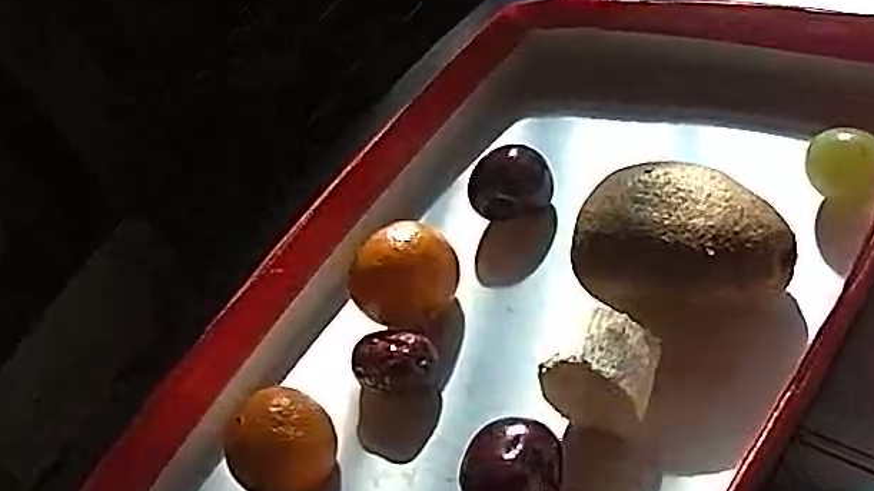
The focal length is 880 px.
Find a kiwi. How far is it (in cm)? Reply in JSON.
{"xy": [663, 235], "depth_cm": 22.8}
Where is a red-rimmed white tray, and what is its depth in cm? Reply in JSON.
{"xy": [607, 86], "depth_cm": 34.4}
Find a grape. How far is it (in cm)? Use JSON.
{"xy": [846, 163], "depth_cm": 24.3}
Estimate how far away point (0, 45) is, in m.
1.518
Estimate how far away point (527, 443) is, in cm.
22.4
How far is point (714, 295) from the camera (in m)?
0.228
